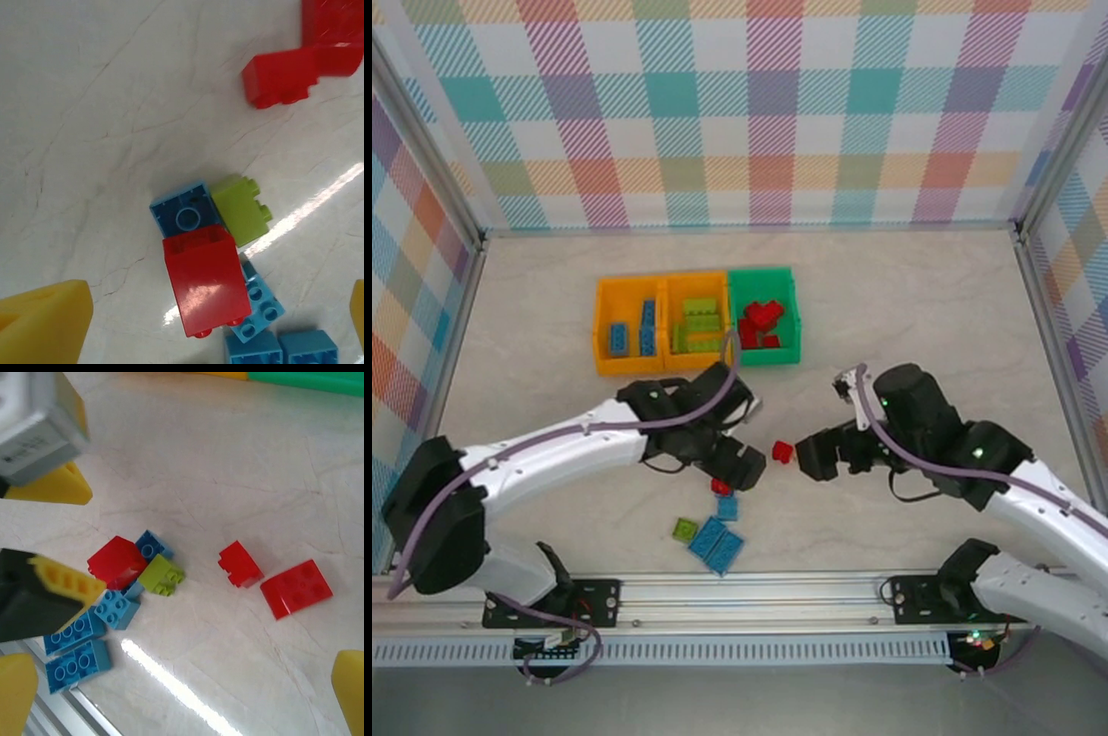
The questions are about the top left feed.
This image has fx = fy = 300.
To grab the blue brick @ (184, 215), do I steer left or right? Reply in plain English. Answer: To line up with the blue brick @ (184, 215), the gripper must shift left.
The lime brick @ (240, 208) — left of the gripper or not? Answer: nope
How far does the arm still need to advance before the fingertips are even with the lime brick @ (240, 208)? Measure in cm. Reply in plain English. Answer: Measured along the approach axis, the fingertips are short of the lime brick @ (240, 208) by 6.4cm.
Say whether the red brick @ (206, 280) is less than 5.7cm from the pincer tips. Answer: yep
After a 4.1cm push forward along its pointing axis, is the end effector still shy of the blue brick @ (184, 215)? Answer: yep
